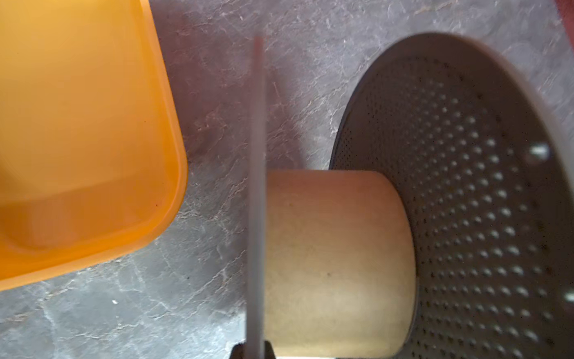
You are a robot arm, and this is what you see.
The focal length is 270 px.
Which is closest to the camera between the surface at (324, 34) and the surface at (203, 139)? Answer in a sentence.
Between the surface at (324, 34) and the surface at (203, 139), the one closer to the camera is the surface at (203, 139).

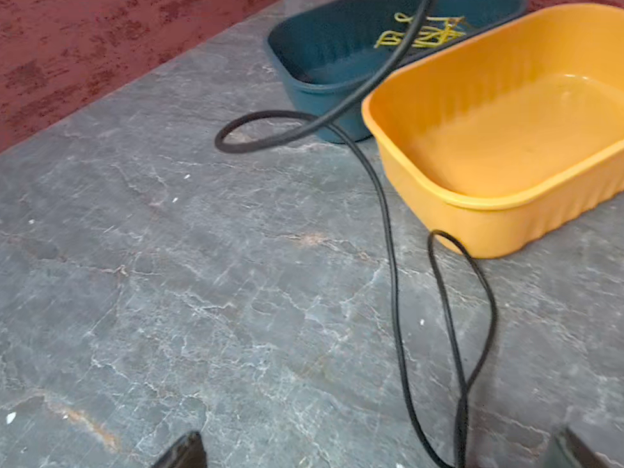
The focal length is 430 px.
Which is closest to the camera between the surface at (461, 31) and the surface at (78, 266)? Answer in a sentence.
Between the surface at (461, 31) and the surface at (78, 266), the one closer to the camera is the surface at (78, 266).

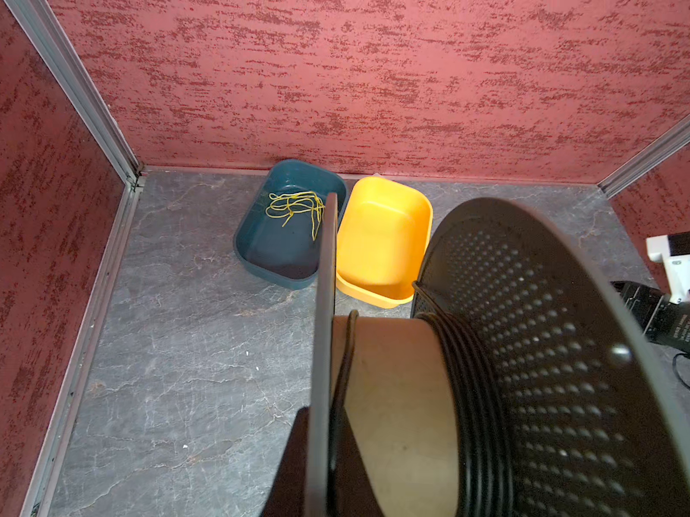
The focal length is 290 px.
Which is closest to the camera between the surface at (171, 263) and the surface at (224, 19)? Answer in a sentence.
Between the surface at (171, 263) and the surface at (224, 19), the one closer to the camera is the surface at (224, 19).

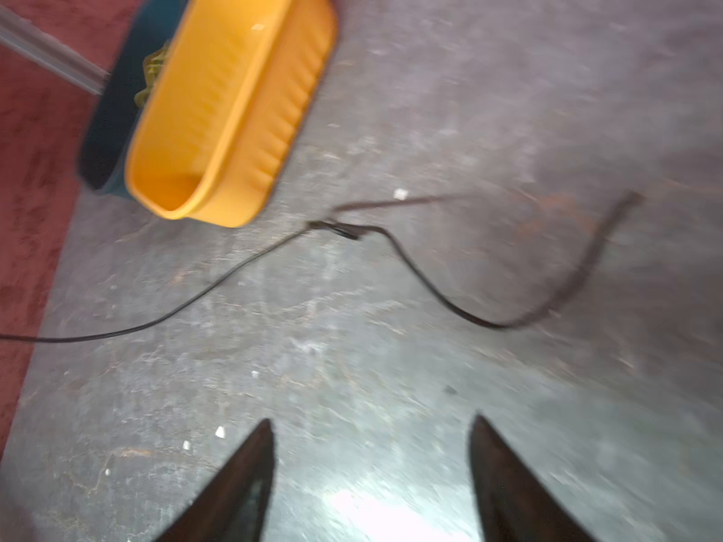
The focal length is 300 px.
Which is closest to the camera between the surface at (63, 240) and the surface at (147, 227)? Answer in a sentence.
Between the surface at (63, 240) and the surface at (147, 227), the one closer to the camera is the surface at (147, 227).

